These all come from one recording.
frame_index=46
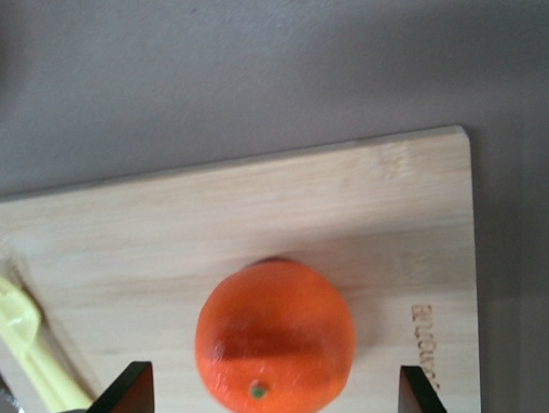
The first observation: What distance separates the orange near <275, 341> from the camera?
0.172 m
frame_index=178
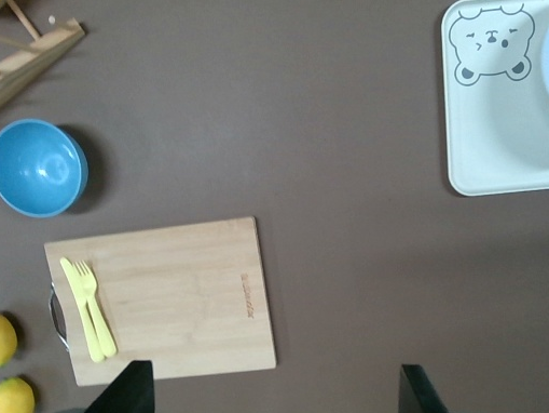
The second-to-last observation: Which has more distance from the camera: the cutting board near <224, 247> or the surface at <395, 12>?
The cutting board near <224, 247>
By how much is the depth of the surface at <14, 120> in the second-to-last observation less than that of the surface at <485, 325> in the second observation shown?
0.372 m
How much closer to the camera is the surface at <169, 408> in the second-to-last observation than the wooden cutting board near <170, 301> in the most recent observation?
0.366 m
